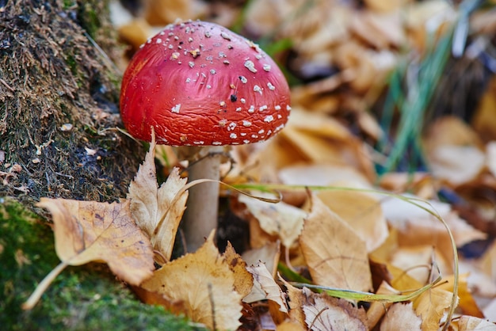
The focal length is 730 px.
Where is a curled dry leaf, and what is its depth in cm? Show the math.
Pixel: (158, 203)
Edge pixels: (150, 144), (167, 258)
Span in pixels = sqrt((167 - 150)**2 + (258 - 144)**2) = 115 px
Physical span ~ 4.7 cm
Distance from the camera = focal length * physical span / span in pixels = 730 * 4.7 / 115 = 29.8 cm
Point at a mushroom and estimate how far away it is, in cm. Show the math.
Pixel: (203, 103)
Edge pixels: (198, 20), (203, 242)
Span in pixels = sqrt((203 - 198)**2 + (242 - 20)**2) = 222 px
Physical span ~ 9.6 cm
Distance from the camera = focal length * physical span / span in pixels = 730 * 9.6 / 222 = 31.6 cm
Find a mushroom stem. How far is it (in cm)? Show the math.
Pixel: (202, 199)
Edge pixels: (193, 251), (212, 146)
Span in pixels = sqrt((212 - 193)**2 + (251 - 146)**2) = 107 px
Physical span ~ 5.4 cm
Distance from the camera = focal length * physical span / span in pixels = 730 * 5.4 / 107 = 36.8 cm
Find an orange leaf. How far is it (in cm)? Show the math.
Pixel: (101, 237)
Edge pixels: (38, 203), (154, 267)
Span in pixels = sqrt((154 - 38)**2 + (267 - 203)**2) = 132 px
Physical span ~ 4.9 cm
Distance from the camera = focal length * physical span / span in pixels = 730 * 4.9 / 132 = 27.1 cm
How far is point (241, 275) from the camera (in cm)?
29.2
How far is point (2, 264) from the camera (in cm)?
25.4
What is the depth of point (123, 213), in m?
0.284
